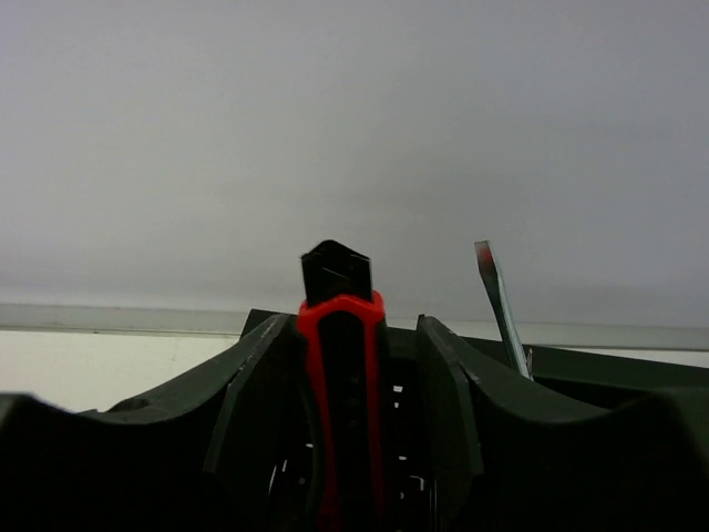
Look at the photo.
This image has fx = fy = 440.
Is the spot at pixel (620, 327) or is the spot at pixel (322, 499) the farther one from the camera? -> The spot at pixel (620, 327)
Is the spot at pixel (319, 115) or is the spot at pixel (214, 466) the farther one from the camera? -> The spot at pixel (319, 115)
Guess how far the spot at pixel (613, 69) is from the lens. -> 22.8 centimeters
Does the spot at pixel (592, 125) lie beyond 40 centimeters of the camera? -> No
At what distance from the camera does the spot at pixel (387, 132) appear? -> 25.2 centimeters
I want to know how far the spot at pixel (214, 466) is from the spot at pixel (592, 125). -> 26.4 centimeters
